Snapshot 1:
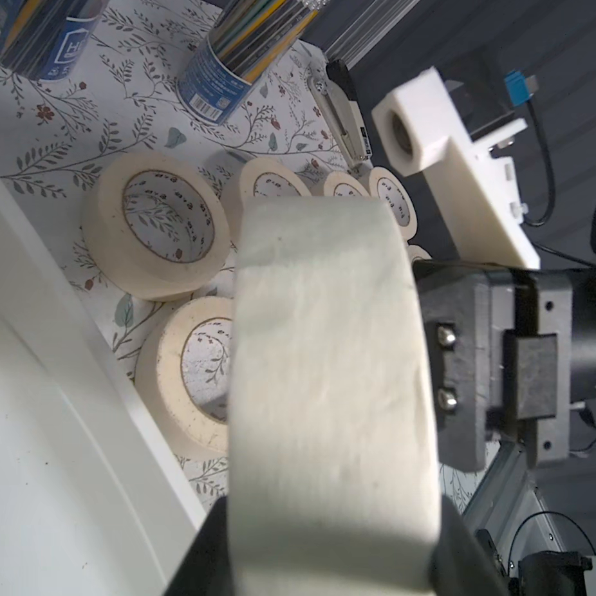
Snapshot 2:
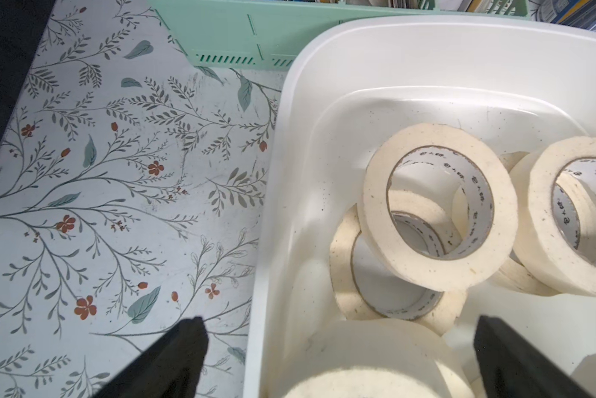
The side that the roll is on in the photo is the right.
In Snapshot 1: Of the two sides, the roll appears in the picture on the left.
